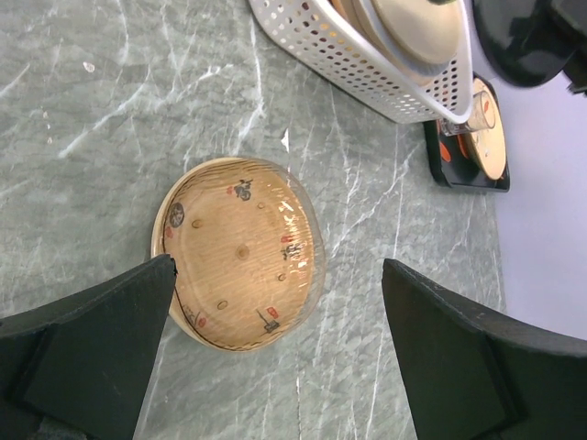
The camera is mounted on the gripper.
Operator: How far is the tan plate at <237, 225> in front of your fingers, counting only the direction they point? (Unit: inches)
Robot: 4.2
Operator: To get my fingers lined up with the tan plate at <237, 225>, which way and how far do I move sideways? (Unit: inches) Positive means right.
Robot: -1.6
